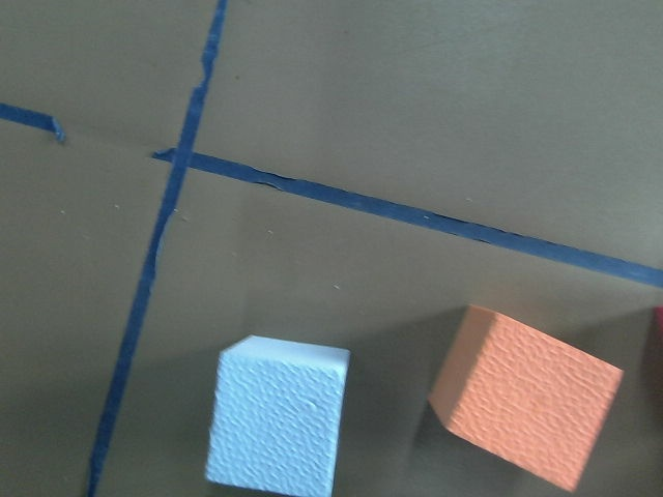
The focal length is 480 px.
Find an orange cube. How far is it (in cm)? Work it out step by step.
Pixel: (519, 392)
Endpoints: (495, 454), (550, 337)
Size in the image = √((550 − 495)² + (454 − 337)²) = 129 px
Actual size ≈ 5.8 cm
Depth = focal length × actual size / size in the image = 480 × 5.8 / 129 = 21.6 cm
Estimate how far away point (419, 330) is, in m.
0.280
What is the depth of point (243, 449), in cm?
22.4
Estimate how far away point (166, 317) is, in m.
0.292
